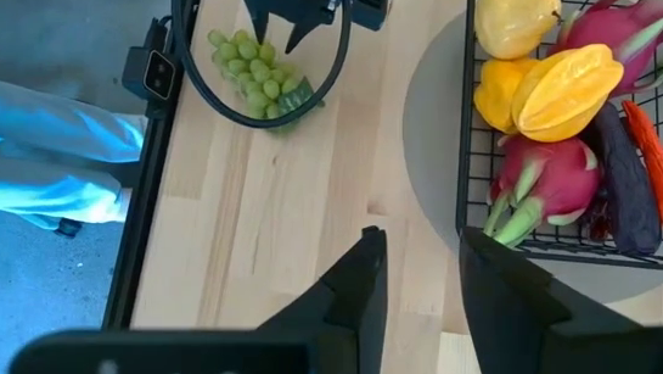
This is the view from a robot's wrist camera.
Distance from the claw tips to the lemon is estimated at 34.1 centimetres.
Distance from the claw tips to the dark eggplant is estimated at 32.8 centimetres.
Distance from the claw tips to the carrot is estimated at 34.8 centimetres.
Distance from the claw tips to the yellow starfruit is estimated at 29.8 centimetres.
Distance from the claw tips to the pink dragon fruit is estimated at 28.2 centimetres.
